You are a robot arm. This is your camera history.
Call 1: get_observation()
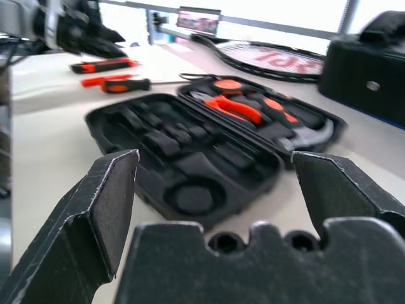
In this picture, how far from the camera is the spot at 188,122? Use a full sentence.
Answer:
The distance between the camera and the spot at 188,122 comes out to 346 millimeters.
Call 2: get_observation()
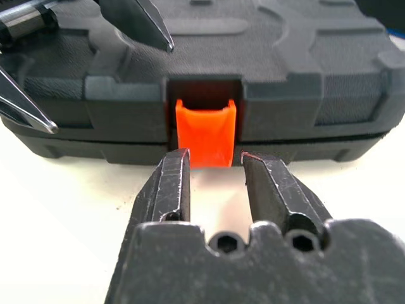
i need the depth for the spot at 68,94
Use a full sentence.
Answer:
Looking through the camera, the spot at 68,94 is about 111 millimeters away.
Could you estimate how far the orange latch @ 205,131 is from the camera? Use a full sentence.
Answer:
In camera coordinates, the orange latch @ 205,131 has a depth of 104 millimeters.
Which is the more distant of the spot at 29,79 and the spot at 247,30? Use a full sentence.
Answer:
Seen from the camera, of the spot at 29,79 and the spot at 247,30 the further one is the spot at 247,30.
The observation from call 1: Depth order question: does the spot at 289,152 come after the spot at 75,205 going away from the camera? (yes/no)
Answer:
yes
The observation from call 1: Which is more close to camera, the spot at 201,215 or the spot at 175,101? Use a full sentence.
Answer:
In the depth comparison of the spot at 201,215 and the spot at 175,101, the closer one is the spot at 201,215.
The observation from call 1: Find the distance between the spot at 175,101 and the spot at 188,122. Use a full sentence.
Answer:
Between the spot at 175,101 and the spot at 188,122, the distance is 61 millimeters.
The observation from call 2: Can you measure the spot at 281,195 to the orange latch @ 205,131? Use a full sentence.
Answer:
In the real scene, the spot at 281,195 and the orange latch @ 205,131 are separated by 47 millimeters, point to point.
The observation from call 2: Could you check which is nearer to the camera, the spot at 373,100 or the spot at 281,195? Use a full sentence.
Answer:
Of the spot at 373,100 and the spot at 281,195, the lower depth value goes to the spot at 281,195.
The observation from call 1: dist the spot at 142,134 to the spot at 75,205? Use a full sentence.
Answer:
From the spot at 142,134 to the spot at 75,205 it is 272 millimeters.
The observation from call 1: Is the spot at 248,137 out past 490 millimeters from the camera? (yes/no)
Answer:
no
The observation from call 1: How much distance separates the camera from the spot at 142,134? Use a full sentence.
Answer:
Relative to the camera, the spot at 142,134 sits at a depth of 326 millimeters.
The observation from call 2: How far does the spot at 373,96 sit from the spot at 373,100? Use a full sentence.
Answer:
The vector from the spot at 373,100 to the spot at 373,96 has a length of 2 millimeters.
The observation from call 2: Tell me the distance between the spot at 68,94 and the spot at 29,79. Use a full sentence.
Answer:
The distance from the spot at 68,94 to the spot at 29,79 is 20 millimeters.
